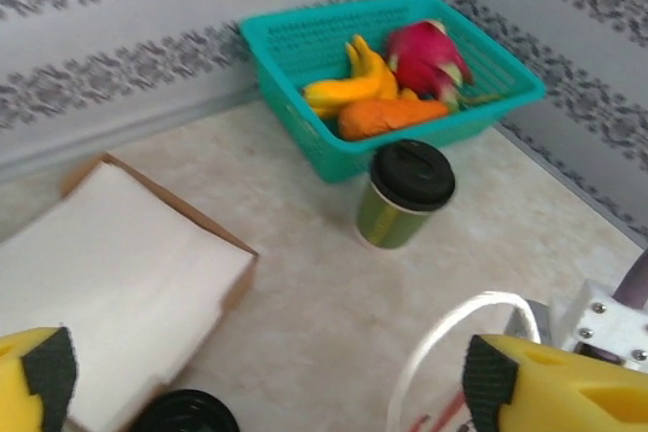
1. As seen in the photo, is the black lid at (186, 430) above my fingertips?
no
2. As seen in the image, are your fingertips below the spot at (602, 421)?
no
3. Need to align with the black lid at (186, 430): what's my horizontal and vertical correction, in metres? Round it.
left: 0.07, then down: 0.27
